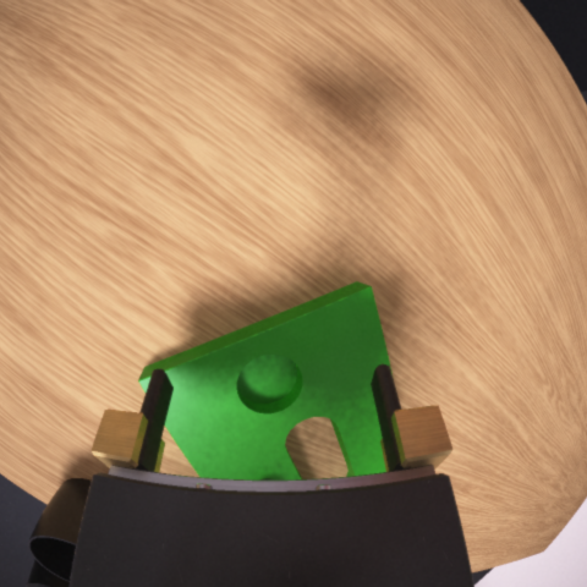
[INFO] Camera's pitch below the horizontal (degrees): 72
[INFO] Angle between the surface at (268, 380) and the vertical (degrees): 90
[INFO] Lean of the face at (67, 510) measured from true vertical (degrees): 4
